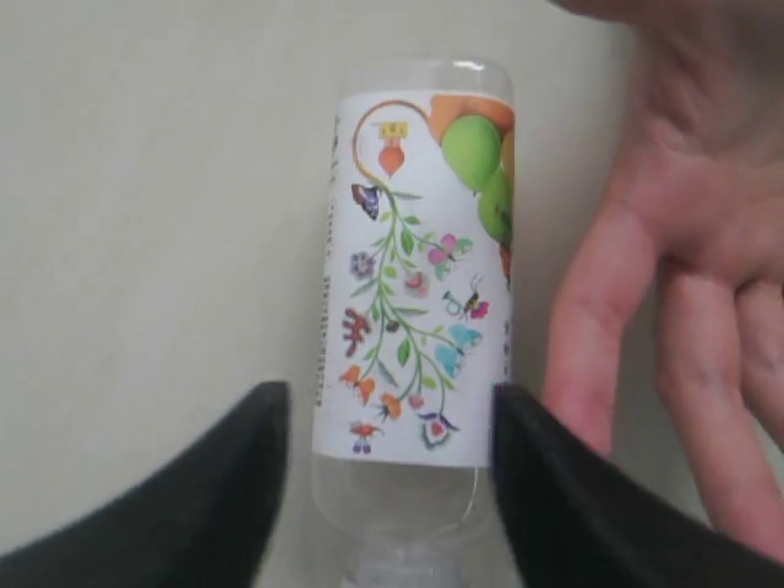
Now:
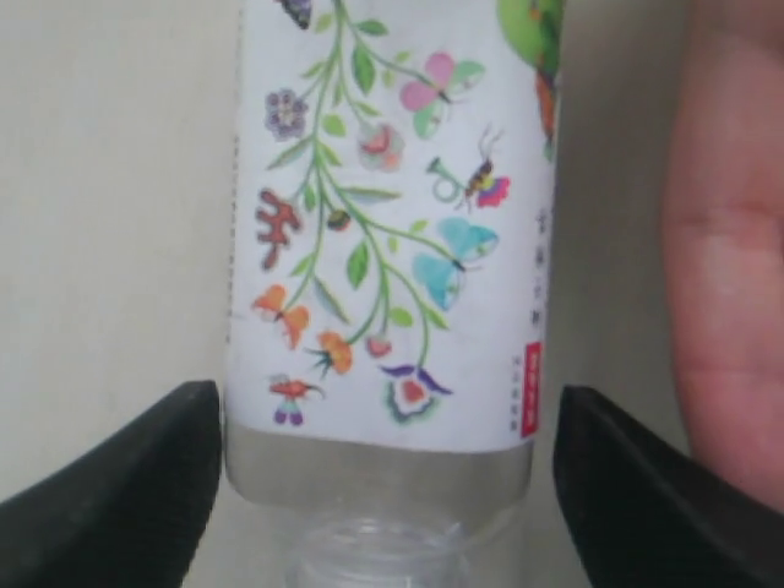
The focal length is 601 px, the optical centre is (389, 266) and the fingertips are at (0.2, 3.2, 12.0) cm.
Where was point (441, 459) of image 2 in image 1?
[453, 474]
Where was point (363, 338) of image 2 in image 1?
[407, 397]
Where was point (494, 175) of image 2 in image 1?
[479, 301]
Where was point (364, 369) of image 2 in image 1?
[408, 416]
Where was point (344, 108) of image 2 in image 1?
[396, 263]
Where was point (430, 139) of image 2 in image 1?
[444, 280]
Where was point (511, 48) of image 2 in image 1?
[486, 232]
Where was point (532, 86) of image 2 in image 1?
[498, 252]
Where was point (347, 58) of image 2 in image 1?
[398, 236]
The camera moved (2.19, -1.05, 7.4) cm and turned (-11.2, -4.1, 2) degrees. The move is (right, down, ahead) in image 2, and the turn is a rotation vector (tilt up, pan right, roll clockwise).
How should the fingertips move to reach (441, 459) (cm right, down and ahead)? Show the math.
Match in image 1: (453, 474)
Lens distortion: small
Corrected for the turn = (453, 474) rotated by (11.2, 4.1, -2) degrees = (498, 348)
Disparity in y = 348 − 459 = -111 px
Pixels from centre = 348 − 266 = 82 px
Depth = (focal length × move down − pixels from centre × move ahead) / disparity = (601 × (-1.05) − 82 × 7.4) / (-111) = (-631.05 − 606.8) / (-111) = -1237.85 / (-111) = 11.2 cm
Right of the camera = (x − centre x) × depth / focal length = (441 − 389) × 11.2 / 601 = 1.0 cm
Down from the camera = (y − centre y) × depth / focal length = (459 − 266) × 11.2 / 601 = 3.6 cm
Offset = (right, down, depth) − fingertips = (1.0, 3.6, 11.2) − (0.2, 3.2, 12.0) = (0.8, 0.4, -0.8) cm
Between the fingers? yes
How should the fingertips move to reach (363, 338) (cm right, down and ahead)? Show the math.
Match in image 1: (407, 397)
Lens distortion: small
Corrected for the turn = (407, 397) rotated by (11.2, 4.1, -2) degrees = (452, 276)
Disparity in x = 452 − 363 = 89 px
Pixels from centre = 452 − 389 = 63 px
Depth = (focal length × move right − pixels from centre × move ahead) / disparity = (601 × 2.19 − 63 × 7.4) / 89 = (1316.19 − 466.2) / 89 = 849.99 / 89 = 9.6 cm
Right of the camera = (x − centre x) × depth / focal length = (363 − 389) × 9.6 / 601 = -0.4 cm
Down from the camera = (y − centre y) × depth / focal length = (338 − 266) × 9.6 / 601 = 1.2 cm
Offset = (right, down, depth) − fingertips = (-0.4, 1.2, 9.6) − (0.2, 3.2, 12.0) = (-0.6, -2.0, -2.4) cm
Between the fingers? no
